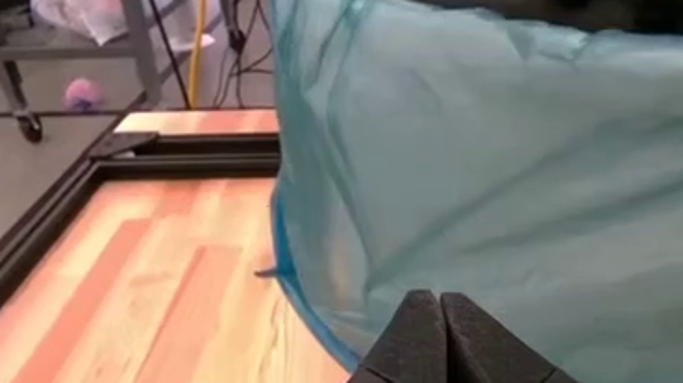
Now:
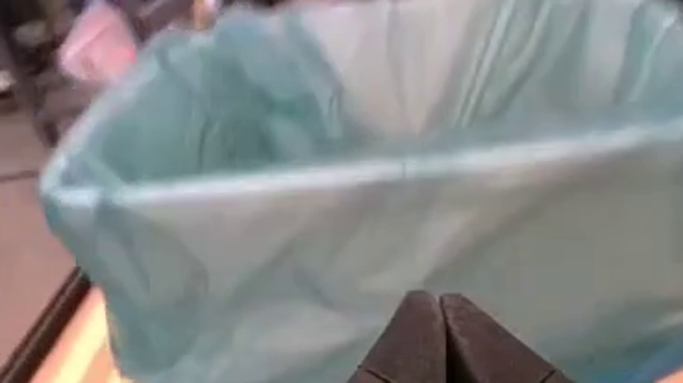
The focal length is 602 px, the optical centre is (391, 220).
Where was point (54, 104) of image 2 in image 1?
[19, 44]
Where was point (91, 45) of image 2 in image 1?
out of view
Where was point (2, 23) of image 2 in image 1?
out of view
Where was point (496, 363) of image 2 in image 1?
on the gripper
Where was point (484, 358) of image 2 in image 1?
on the gripper
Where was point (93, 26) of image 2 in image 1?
out of view
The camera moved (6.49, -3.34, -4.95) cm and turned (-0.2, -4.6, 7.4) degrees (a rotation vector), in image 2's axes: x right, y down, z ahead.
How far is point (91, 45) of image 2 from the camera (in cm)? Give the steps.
In image 1: out of view, so can't triangulate
Depth ≈ 257.1 cm
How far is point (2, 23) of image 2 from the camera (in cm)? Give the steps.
In image 1: out of view, so can't triangulate
Depth ≈ 240.6 cm
